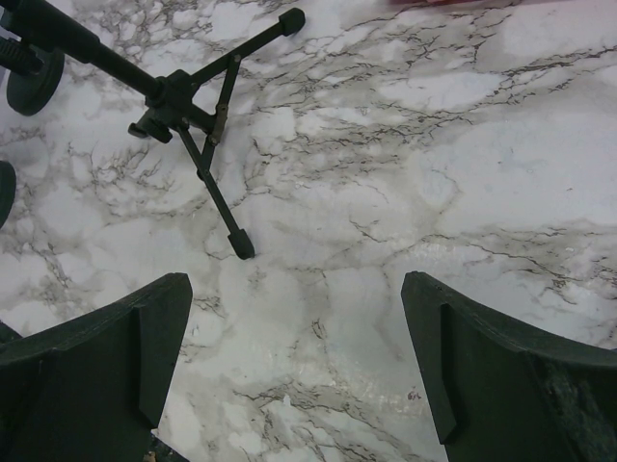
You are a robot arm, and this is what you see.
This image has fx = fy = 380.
- Suppose the robot spins its wrist half a turn around the camera's viewing axis. Would the tripod at (50, 34) then appear right or left of the marble at (401, 140)? Format: JSON
- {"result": "right"}
- Between the tripod at (50, 34) and the image centre, which has the larger pixel x-coordinate, the object or the centre? Format: JSON
- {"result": "the centre"}
- For 'the gripper does not have the marble at (401, 140) on its ___ side' to be inaccurate in the camera view, which word goes in the blank, right or left? Format: JSON
- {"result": "right"}
